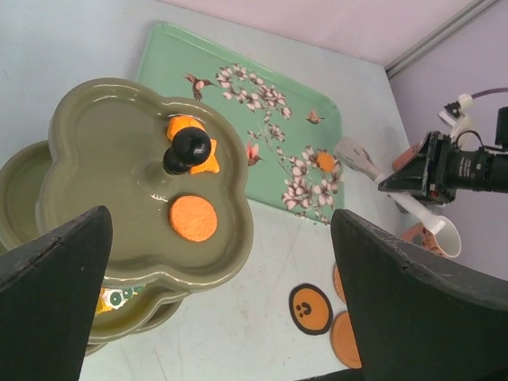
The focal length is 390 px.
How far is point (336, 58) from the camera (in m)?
0.978
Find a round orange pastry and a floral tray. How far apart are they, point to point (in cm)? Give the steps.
Round orange pastry: pixel (193, 218), depth ~ 33.4 cm
Floral tray: pixel (283, 117), depth ~ 80.0 cm
Offset across the image ~ 21.2 cm
Depth offset = 80.0 - 33.4 = 46.6 cm
Distance = sqrt(offset across the image**2 + depth offset**2) = sqrt(21.2**2 + 46.6**2) = 51.2 cm
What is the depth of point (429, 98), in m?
0.994
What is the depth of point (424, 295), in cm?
8.2
